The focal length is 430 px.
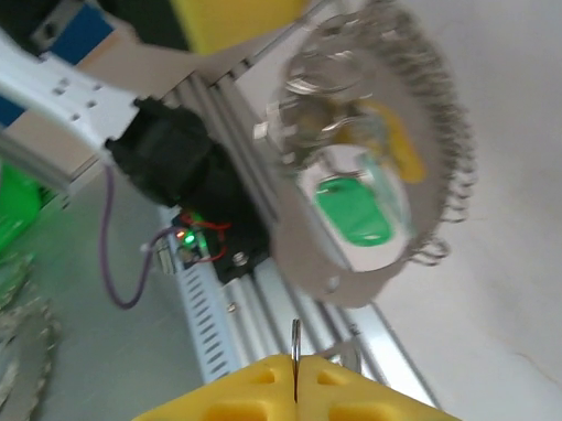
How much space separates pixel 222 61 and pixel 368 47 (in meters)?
0.609

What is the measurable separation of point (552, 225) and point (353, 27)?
9.94 inches

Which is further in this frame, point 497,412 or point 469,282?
point 469,282

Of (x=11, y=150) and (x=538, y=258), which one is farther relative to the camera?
(x=11, y=150)

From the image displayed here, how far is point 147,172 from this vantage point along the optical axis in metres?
0.388

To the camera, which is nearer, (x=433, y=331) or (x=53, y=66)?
(x=433, y=331)

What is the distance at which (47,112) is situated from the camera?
396mm

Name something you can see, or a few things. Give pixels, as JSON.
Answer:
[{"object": "keyring", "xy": [296, 341]}]

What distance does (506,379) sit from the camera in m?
0.274

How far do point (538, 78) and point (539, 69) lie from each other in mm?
10

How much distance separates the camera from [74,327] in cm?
54.1

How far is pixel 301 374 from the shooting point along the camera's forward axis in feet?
0.261

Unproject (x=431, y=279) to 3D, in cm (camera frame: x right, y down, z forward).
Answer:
(11.8, 5.4, 33.5)

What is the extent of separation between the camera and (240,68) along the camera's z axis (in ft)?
2.227

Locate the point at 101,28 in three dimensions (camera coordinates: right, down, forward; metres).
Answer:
(-0.252, -0.257, 0.621)

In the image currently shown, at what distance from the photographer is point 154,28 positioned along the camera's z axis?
0.148 meters

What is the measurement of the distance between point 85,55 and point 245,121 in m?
0.267

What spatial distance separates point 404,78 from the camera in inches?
5.88
